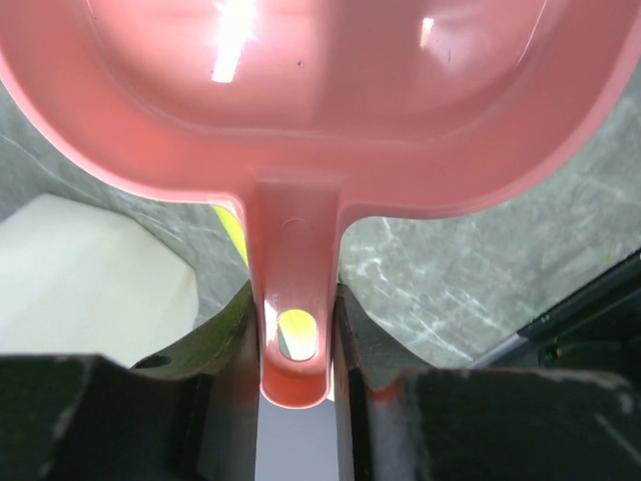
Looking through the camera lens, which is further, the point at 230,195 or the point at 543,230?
the point at 543,230

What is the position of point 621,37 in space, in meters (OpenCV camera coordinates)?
(0.063, -0.043, 0.081)

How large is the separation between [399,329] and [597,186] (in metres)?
0.178

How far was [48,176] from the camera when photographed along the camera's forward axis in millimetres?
261

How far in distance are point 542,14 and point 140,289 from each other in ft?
0.843

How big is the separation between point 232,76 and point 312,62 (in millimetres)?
25

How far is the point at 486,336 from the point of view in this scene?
0.297m

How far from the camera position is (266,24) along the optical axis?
0.111m

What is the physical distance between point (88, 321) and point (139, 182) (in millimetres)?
169

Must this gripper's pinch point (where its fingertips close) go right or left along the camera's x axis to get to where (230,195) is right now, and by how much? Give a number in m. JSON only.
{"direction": "left", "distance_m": 0.017}

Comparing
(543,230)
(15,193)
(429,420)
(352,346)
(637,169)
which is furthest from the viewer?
(15,193)

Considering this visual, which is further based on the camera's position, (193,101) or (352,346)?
(193,101)

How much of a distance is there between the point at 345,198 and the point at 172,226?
0.664 ft

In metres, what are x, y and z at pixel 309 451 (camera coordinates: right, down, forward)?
(-0.011, 0.246, 0.459)

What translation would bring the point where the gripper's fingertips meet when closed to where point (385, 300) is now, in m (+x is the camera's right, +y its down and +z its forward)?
(0.054, 0.024, 0.138)

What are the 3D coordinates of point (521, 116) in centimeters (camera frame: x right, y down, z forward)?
(5.4, -3.4, 10.4)

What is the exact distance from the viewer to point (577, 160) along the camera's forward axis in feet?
0.568

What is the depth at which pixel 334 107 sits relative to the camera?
0.121m

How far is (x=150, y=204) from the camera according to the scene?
261 mm

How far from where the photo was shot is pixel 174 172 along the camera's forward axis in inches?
4.17

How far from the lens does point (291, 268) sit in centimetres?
11.7

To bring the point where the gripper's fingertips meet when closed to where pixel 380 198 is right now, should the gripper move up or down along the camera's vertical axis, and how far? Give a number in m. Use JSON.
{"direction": "up", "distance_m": 0.029}

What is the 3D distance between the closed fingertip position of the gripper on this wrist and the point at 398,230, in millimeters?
100

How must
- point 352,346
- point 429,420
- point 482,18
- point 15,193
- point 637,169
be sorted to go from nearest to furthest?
point 429,420 < point 352,346 < point 482,18 < point 637,169 < point 15,193

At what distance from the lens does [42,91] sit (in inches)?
3.73

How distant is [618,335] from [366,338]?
0.773 ft
